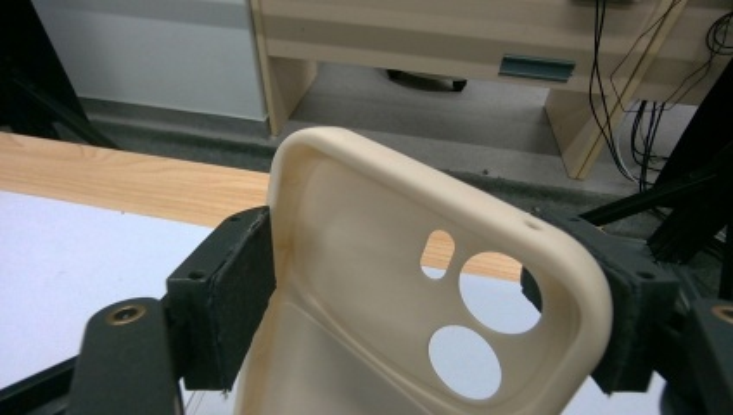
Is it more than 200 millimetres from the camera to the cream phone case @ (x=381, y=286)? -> no
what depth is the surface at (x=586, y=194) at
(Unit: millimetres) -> approximately 1331 millimetres
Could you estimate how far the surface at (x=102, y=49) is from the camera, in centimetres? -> approximately 136.9 centimetres
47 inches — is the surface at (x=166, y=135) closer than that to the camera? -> no
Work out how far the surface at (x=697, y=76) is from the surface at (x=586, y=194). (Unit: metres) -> approximately 0.452 metres
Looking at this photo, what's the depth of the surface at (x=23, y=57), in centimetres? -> approximately 115.4 centimetres
